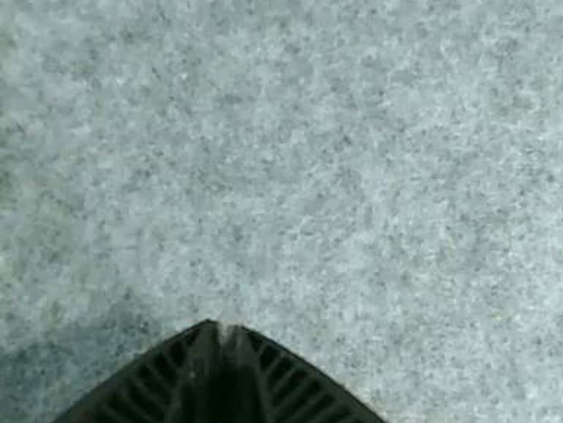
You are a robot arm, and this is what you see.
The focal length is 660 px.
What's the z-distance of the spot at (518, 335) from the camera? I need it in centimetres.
Depth: 16 cm.

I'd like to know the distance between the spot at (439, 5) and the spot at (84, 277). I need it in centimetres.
Roughly 11 cm in a straight line.

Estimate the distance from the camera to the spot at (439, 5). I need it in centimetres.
About 17 cm from the camera.

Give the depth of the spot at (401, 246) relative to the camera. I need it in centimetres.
It's about 15 cm away.

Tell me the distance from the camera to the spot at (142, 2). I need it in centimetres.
The camera is 15 cm from the spot at (142, 2).

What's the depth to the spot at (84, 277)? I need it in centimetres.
Roughly 13 cm from the viewpoint.

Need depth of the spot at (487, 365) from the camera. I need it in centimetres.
It's roughly 15 cm from the lens.

